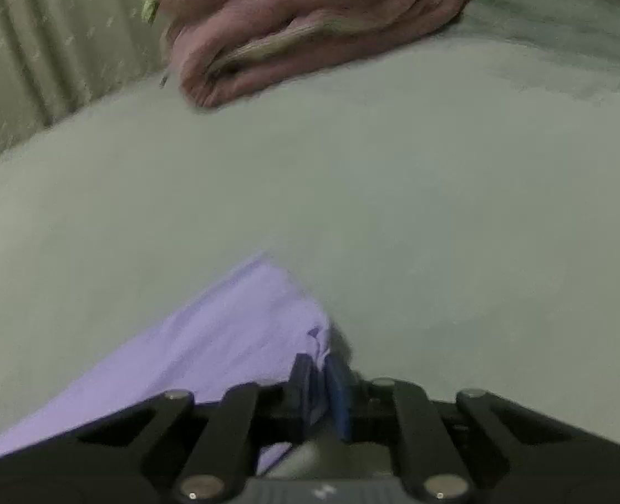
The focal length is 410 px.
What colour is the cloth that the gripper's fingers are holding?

Light purple

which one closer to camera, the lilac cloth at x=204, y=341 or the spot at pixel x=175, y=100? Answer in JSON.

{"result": "lilac cloth at x=204, y=341"}

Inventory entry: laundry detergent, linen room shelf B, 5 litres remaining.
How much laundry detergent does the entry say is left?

The entry says 5 litres of laundry detergent are left.

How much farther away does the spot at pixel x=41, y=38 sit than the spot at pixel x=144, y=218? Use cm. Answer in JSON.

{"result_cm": 120.1}

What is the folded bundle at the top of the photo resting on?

On the pale grey-green surface

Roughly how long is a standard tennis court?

A standard tennis court is about 23.8 metres long.

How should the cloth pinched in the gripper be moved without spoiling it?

Lift it slowly with a gentle grip so the thin fabric doesn't snag or stretch.

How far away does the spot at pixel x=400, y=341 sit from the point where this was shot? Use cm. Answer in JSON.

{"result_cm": 17.0}

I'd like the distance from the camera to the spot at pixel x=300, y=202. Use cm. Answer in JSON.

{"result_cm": 27.9}

